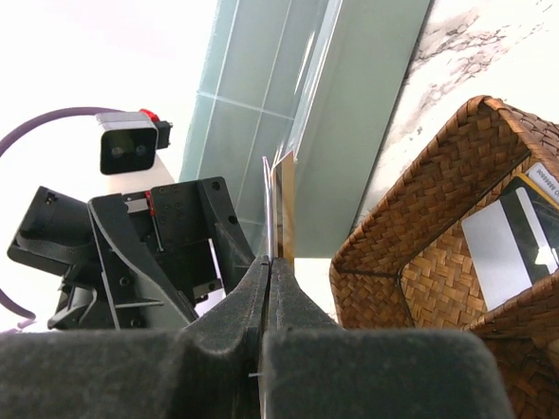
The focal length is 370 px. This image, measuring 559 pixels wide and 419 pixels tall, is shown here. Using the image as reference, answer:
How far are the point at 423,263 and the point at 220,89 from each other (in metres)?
0.238

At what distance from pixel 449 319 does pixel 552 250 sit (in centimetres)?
10.0

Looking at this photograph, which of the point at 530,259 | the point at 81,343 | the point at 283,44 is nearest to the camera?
the point at 81,343

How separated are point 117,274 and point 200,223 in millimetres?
73

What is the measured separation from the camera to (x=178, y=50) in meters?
0.872

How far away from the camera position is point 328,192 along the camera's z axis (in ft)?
1.301

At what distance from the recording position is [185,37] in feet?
2.705

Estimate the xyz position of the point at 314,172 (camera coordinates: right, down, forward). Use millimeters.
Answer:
(36, -38, 379)

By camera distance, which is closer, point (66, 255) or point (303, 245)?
point (66, 255)

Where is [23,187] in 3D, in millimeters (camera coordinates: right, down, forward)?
(-572, -50, 838)

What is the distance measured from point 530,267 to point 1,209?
974 millimetres

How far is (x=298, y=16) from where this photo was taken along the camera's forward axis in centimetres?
33.1

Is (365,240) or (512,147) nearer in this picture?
(512,147)

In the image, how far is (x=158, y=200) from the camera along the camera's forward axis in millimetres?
282

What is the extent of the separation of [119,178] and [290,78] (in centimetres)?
17.7

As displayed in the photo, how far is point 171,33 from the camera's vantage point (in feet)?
2.685

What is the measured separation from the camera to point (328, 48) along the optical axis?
0.328 m

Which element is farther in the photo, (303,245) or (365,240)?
(303,245)

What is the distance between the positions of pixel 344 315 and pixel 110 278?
177mm

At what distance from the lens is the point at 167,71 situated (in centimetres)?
92.7

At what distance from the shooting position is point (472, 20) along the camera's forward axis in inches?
12.60

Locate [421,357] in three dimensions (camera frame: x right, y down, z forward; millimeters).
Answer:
(12, 13, 31)

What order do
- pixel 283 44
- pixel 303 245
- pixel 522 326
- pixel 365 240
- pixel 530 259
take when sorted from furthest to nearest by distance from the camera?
pixel 303 245
pixel 283 44
pixel 365 240
pixel 530 259
pixel 522 326
